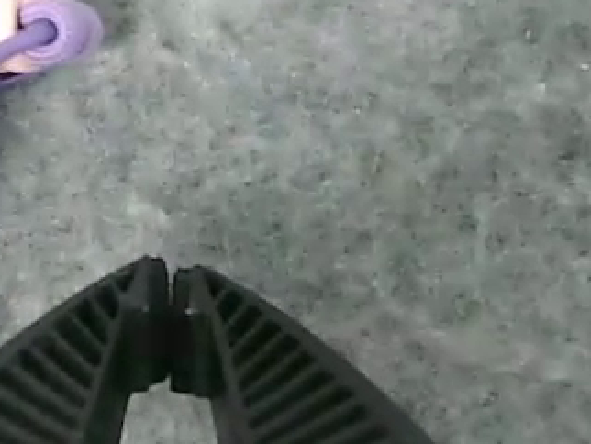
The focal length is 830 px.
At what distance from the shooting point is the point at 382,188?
14.0 cm

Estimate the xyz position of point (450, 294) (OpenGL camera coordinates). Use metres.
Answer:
(0.025, -0.012, -0.138)

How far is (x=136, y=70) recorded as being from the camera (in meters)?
0.14

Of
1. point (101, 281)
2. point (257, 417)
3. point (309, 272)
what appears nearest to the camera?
point (257, 417)

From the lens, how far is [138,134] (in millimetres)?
141

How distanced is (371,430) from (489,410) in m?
0.05

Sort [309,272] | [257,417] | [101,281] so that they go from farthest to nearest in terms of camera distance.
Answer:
[309,272] > [101,281] > [257,417]

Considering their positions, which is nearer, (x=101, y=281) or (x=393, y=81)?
(x=101, y=281)

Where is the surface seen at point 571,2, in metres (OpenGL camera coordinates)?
(0.047, 0.037, -0.141)

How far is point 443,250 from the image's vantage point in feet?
0.46

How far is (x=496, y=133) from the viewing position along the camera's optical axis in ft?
0.46

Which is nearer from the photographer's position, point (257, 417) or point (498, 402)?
point (257, 417)

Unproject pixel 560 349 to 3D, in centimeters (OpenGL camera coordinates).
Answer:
(4.2, -2.0, -13.8)

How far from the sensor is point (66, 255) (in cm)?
14.0

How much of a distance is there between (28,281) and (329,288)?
5.1 centimetres

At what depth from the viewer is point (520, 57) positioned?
5.54 inches

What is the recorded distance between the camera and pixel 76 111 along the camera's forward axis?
0.465ft

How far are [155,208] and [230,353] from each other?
0.04 m

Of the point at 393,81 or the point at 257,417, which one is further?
the point at 393,81

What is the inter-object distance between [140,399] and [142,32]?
0.206 feet

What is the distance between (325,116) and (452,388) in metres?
0.05

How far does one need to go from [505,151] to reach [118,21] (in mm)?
70

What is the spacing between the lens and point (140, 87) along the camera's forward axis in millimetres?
142
